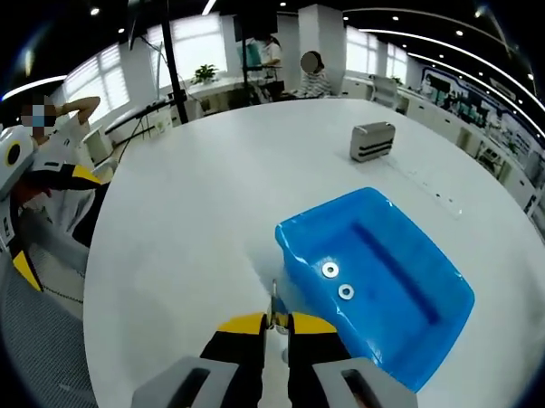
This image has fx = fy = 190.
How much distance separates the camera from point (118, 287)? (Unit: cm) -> 15.8 centimetres
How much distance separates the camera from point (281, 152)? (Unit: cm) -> 35.5 centimetres
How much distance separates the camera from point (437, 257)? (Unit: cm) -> 11.7 centimetres
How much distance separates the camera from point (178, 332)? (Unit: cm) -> 12.9 centimetres
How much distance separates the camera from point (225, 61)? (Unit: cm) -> 307.5 centimetres
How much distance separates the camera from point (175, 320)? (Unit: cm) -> 13.7 centimetres
